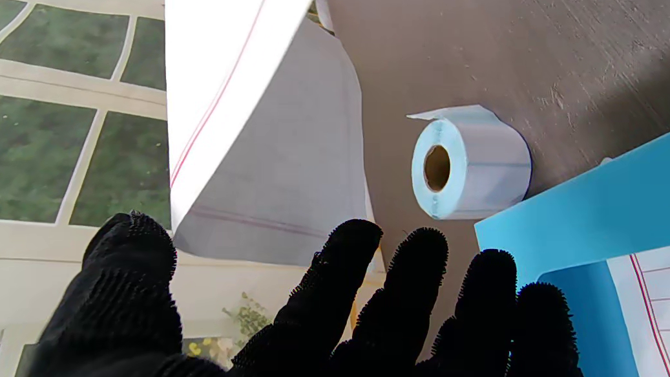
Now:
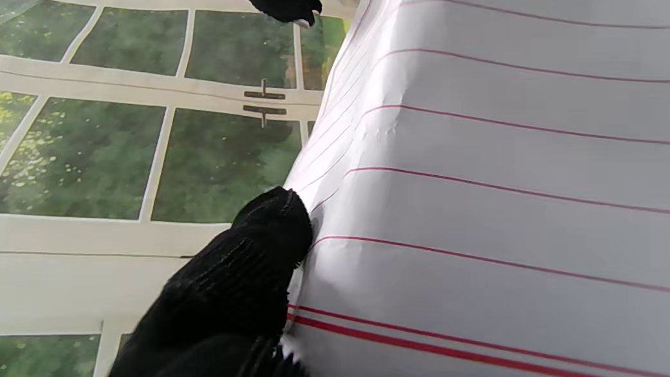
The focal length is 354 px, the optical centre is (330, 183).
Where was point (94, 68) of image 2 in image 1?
[18, 64]
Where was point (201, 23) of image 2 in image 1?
[143, 30]
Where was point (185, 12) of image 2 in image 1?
[126, 17]
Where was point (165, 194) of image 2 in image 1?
[88, 197]
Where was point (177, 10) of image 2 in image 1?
[118, 14]
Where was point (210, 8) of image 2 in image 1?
[153, 16]
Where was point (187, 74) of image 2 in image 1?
[123, 79]
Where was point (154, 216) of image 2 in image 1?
[73, 220]
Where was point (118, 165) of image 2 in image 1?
[36, 165]
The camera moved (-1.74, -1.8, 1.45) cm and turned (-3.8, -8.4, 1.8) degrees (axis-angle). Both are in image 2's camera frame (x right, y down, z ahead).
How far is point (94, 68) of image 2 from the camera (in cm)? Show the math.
Match in image 1: (18, 64)
Lens distortion: small
Without the rotation = (18, 64) rotated by (3.8, 8.4, -1.8) degrees = (91, 60)
Parallax in y = 60 - 68 = -8 px, too small to triangulate
Estimated depth ~ 55.9 cm
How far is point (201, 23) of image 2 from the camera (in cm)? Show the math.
Match in image 1: (143, 30)
Lens distortion: small
Without the rotation = (143, 30) rotated by (3.8, 8.4, -1.8) degrees = (196, 17)
Parallax in y = 17 - 23 = -6 px, too small to triangulate
Estimated depth ~ 67.3 cm
